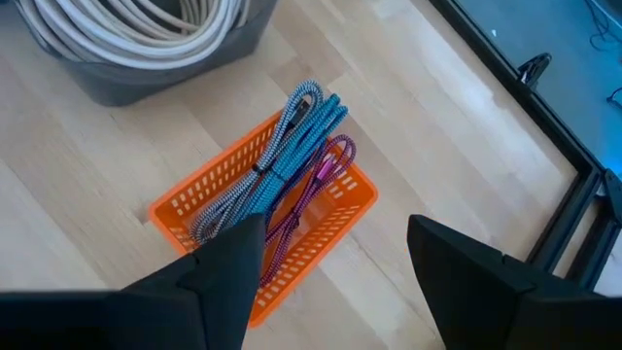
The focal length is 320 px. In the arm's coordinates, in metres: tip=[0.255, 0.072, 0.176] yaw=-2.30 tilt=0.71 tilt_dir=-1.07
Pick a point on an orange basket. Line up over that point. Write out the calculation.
Orange basket: pixel (342, 203)
Spot straight below the gripper: (262, 254)
Offset right in the picture ≈ 0.074 m
Offset up in the picture ≈ 0.048 m
Picture right, in the arm's axes = (cos(yaw), sin(yaw)) = (cos(-2.30), sin(-2.30)) = (-0.666, -0.746)
Picture up, in the arm's axes = (-sin(yaw), cos(yaw)) = (0.746, -0.666)
Move = offset right * picture right + offset up * picture up = 0.074 * (-0.666, -0.746) + 0.048 * (0.746, -0.666) = (-0.013, -0.087) m
New position = tip + move = (0.255, 0.072) + (-0.013, -0.087) = (0.242, -0.015) m
Length of the move = sqrt((-0.013)^2 + (-0.087)^2) = 0.088 m
Lined up before moving (within 0.02 m)? 0.088 >= 0.02, so no
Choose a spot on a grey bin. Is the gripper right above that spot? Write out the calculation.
Grey bin: pixel (115, 84)
Spot straight below the gripper: (262, 254)
Offset right in the picture ≈ -0.133 m
Offset up in the picture ≈ 0.132 m
Picture right, in the arm's axes = (cos(yaw), sin(yaw)) = (cos(-2.30), sin(-2.30)) = (-0.666, -0.746)
Picture up, in the arm's axes = (-sin(yaw), cos(yaw)) = (0.746, -0.666)
Move = offset right * picture right + offset up * picture up = -0.133 * (-0.666, -0.746) + 0.132 * (0.746, -0.666) = (0.187, 0.011) m
New position = tip + move = (0.255, 0.072) + (0.187, 0.011) = (0.442, 0.083) m
Length of the move = sqrt(0.187^2 + 0.011^2) = 0.187 m
Lined up (within 0.02 m)? 0.187 >= 0.02, so no
